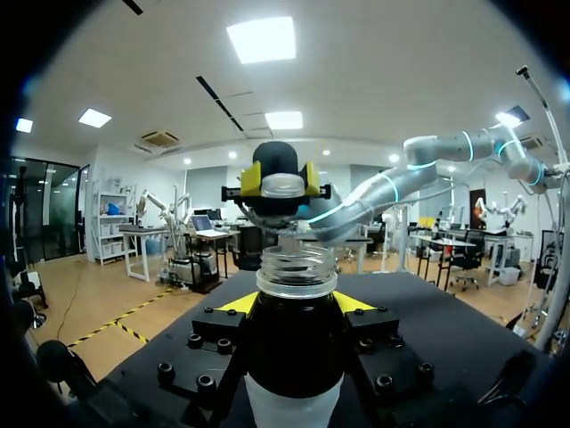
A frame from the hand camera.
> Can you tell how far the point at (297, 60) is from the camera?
approximately 1.28 m
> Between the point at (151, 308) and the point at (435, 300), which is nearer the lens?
the point at (435, 300)
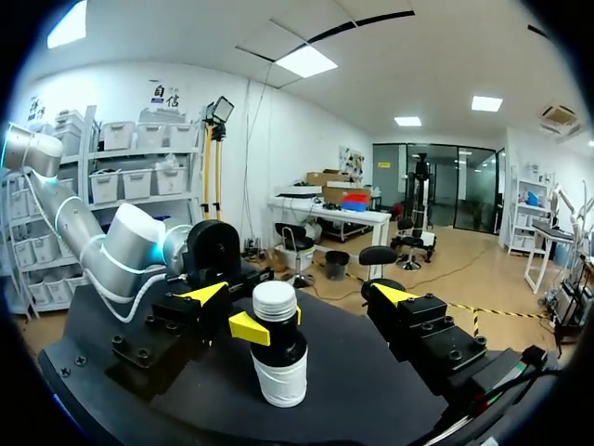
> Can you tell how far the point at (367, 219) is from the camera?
approximately 1.71 m
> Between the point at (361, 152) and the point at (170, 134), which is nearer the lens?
the point at (170, 134)
